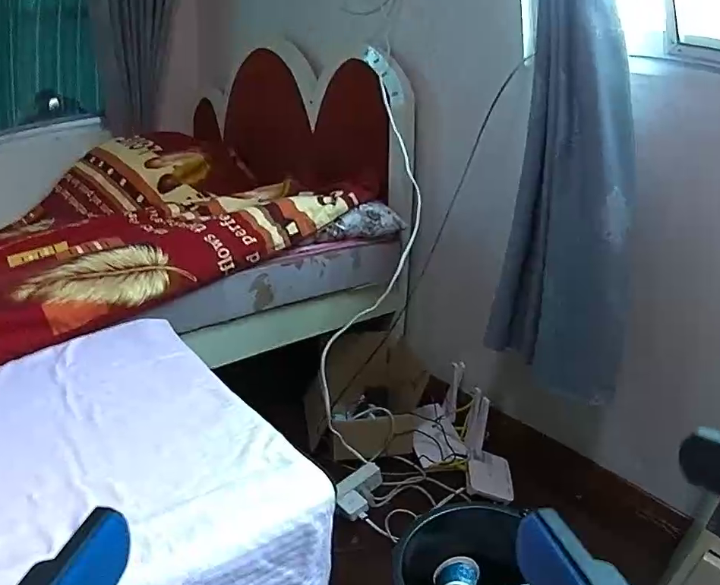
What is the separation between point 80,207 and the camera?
1.494 metres

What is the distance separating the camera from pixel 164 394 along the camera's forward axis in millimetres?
511

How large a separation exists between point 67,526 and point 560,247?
0.817 meters

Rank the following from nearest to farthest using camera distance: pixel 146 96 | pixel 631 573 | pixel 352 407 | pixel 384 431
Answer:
pixel 631 573
pixel 384 431
pixel 352 407
pixel 146 96

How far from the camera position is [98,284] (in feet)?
2.389

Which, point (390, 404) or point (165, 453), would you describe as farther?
point (390, 404)

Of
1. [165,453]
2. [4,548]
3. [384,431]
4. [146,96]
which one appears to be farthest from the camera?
[146,96]

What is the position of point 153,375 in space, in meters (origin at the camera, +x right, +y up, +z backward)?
(-0.268, -0.102, -0.555)

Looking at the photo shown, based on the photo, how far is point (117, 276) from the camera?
29.80 inches

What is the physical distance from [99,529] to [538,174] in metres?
0.859

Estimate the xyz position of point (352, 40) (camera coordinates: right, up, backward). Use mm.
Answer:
(-7, 780, -1280)

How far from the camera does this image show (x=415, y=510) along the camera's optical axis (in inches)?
35.14

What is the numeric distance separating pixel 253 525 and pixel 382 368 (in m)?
0.962

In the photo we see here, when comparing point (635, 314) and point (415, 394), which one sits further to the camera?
point (415, 394)

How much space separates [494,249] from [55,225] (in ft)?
4.612

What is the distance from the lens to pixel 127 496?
1.123 feet

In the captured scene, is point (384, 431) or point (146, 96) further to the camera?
point (146, 96)

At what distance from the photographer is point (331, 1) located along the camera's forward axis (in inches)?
51.25

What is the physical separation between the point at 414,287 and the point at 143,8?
1.871 m

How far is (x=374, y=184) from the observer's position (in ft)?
3.999

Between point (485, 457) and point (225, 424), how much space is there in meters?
0.742

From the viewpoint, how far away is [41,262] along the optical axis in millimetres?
803

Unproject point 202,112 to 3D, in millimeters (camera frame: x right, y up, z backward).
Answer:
(-714, 884, -2009)
